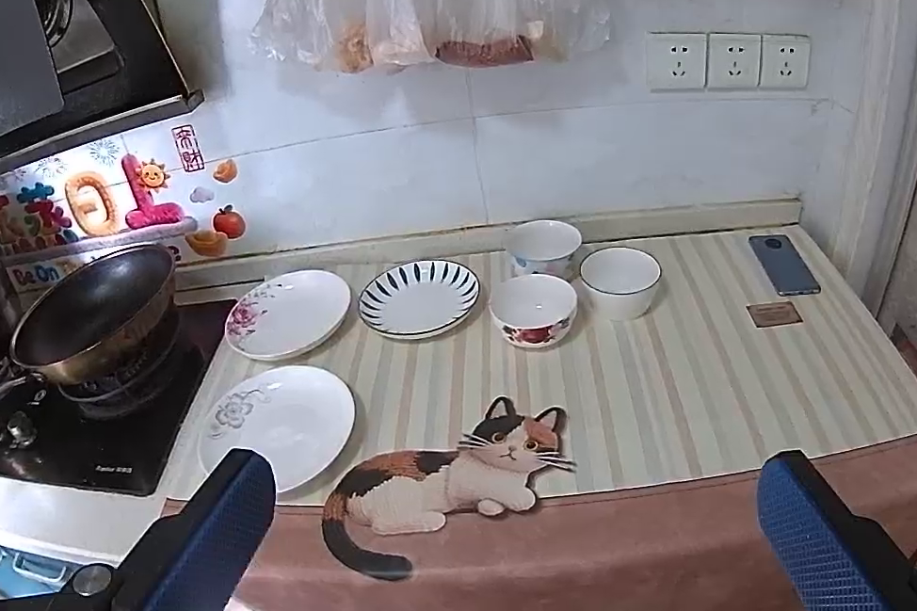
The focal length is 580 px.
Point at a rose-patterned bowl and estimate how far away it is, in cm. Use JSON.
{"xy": [532, 308], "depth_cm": 78.6}
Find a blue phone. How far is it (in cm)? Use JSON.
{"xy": [779, 257], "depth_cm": 85.9}
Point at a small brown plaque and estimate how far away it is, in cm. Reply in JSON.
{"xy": [767, 313], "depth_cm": 76.4}
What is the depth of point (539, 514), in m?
0.555
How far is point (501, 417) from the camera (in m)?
0.668
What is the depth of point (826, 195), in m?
0.878
